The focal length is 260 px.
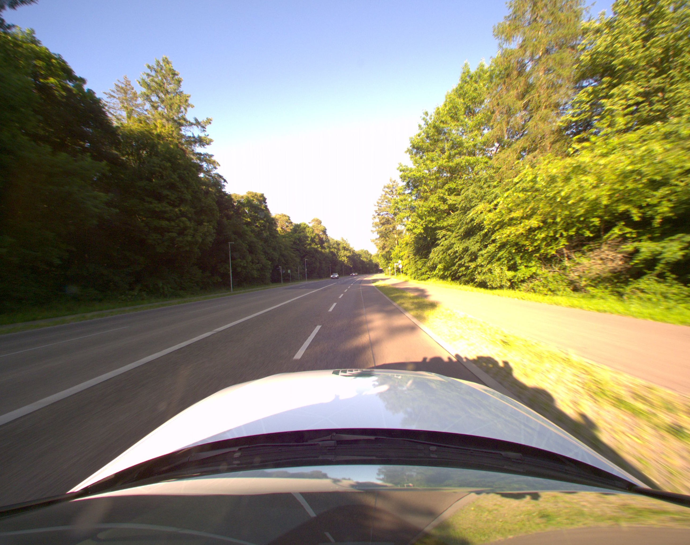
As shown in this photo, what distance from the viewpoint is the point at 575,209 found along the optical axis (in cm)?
955

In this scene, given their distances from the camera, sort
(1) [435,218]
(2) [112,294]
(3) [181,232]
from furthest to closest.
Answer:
1. (1) [435,218]
2. (3) [181,232]
3. (2) [112,294]

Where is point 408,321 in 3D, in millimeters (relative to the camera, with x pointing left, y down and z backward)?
(-1887, 1613, -8351)

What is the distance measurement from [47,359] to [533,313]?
40.9ft

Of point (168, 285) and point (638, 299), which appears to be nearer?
point (638, 299)

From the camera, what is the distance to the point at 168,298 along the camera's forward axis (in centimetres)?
2132

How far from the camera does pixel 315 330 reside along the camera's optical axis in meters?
7.19

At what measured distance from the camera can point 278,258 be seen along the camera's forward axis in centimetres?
4900

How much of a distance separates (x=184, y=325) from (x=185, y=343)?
9.54 ft

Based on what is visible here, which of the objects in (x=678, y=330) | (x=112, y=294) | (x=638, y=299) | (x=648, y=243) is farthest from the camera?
(x=112, y=294)

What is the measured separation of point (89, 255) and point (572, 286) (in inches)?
1123

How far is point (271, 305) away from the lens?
43.8 ft

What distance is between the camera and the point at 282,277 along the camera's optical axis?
58271 millimetres

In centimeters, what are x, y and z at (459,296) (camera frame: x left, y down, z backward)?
(-622, 143, -1461)

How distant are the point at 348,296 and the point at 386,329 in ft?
36.5

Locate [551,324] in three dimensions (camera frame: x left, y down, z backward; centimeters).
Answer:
(-534, 140, -685)

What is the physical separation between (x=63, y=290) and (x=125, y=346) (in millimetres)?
17151

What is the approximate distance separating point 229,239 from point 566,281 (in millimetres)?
29173

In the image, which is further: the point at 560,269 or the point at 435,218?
the point at 435,218

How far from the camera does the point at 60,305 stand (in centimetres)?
1390

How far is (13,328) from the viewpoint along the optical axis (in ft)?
29.2

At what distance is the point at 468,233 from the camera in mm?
20291

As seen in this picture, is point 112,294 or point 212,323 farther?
point 112,294
